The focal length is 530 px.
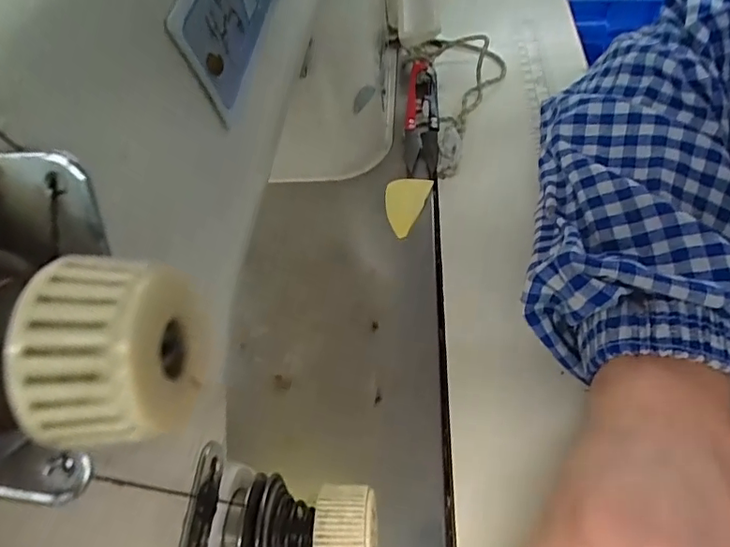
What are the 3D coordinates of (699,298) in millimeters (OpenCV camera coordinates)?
(128, 10, 196)

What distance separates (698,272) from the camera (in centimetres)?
20.7

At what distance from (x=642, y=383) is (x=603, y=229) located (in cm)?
7.3

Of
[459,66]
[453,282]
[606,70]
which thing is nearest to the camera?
[606,70]

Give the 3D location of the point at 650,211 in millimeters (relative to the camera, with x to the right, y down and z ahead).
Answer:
(124, -27, 223)

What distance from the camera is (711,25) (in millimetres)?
249

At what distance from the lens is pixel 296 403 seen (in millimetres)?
270

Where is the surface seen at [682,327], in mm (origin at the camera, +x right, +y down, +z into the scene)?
(125, 21, 202)

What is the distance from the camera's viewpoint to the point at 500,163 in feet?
1.156

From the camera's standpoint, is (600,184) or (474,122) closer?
(600,184)

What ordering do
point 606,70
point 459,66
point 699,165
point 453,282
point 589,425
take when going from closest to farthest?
1. point 589,425
2. point 699,165
3. point 606,70
4. point 453,282
5. point 459,66

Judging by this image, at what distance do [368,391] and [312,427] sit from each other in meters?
0.033

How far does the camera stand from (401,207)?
324 mm

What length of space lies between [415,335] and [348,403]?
49 millimetres

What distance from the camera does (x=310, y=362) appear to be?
10.88 inches

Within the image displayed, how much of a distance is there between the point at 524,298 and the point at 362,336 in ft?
0.288

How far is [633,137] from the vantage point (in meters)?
0.248

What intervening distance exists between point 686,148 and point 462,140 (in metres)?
0.147

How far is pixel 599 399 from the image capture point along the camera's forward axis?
207mm

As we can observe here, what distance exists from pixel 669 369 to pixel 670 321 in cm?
2.0

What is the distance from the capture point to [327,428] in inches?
10.59

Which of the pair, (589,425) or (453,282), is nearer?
(589,425)

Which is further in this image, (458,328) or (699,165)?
(458,328)
